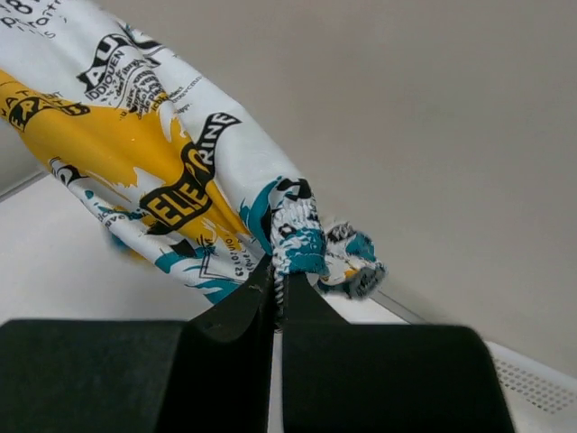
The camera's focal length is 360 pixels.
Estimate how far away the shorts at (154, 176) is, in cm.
16.2
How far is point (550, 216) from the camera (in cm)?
39.6
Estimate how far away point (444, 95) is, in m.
0.379
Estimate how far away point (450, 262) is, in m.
0.533
